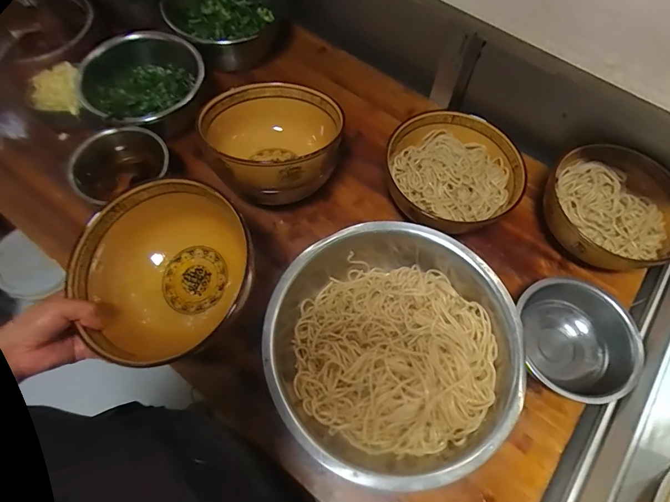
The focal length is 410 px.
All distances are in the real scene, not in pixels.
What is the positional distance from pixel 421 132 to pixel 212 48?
38.2 centimetres

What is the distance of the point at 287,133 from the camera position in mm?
642

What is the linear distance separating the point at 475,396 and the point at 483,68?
0.537 meters

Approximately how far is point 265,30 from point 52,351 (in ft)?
2.103

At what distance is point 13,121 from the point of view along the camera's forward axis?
0.694 meters

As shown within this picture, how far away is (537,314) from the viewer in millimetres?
590

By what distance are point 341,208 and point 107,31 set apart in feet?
1.589

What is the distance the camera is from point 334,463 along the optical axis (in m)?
0.429

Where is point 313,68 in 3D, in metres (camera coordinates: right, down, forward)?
(-0.045, -0.374, 0.849)

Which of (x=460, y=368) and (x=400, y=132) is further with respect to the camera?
(x=400, y=132)

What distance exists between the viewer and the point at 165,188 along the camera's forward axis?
463mm

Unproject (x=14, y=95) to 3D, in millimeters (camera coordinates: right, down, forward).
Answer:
(-520, -254, 672)

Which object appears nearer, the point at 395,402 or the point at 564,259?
the point at 395,402

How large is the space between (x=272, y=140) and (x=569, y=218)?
451mm

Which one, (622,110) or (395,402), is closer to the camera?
(395,402)

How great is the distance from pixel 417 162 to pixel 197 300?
14.48 inches

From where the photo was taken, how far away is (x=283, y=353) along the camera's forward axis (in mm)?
544

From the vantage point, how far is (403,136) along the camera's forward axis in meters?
0.635

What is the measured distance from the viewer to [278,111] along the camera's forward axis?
63.3 cm

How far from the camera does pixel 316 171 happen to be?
1.816ft

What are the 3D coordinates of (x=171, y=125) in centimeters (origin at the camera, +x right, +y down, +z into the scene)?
(-26.1, -20.0, 66.0)

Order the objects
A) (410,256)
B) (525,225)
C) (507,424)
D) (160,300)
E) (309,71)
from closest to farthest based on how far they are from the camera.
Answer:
(507,424)
(160,300)
(410,256)
(525,225)
(309,71)

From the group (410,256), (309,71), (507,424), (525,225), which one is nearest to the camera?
(507,424)
